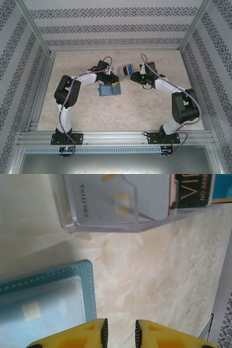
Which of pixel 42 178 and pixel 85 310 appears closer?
pixel 42 178

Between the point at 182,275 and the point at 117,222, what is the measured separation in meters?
0.227

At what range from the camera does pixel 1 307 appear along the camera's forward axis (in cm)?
8.9

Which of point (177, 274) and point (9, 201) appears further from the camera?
point (177, 274)

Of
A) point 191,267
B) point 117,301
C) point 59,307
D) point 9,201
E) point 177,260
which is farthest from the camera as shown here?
point 191,267

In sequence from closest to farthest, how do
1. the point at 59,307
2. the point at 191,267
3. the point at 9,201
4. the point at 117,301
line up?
the point at 9,201
the point at 59,307
the point at 117,301
the point at 191,267

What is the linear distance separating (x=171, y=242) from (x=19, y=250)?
0.187 m

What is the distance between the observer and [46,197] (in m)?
0.100

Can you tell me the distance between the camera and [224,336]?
633mm

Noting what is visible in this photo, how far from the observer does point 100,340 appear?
0.072 metres

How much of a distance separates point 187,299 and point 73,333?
32.8cm

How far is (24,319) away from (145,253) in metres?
0.131

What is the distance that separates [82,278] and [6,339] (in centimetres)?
5.3

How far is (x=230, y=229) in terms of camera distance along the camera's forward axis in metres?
0.500

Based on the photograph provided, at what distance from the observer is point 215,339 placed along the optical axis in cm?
65.8

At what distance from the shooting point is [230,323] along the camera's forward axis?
605mm

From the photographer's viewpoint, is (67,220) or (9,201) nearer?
(9,201)

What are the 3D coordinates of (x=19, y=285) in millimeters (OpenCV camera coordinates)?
(-52, 13, 93)

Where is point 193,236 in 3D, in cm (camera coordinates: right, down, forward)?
(12.9, -4.1, 28.6)

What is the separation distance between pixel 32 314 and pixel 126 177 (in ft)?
0.309

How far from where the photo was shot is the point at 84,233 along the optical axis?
12.5 cm

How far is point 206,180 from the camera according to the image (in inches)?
4.27

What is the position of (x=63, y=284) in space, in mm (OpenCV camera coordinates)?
(-33, 15, 109)
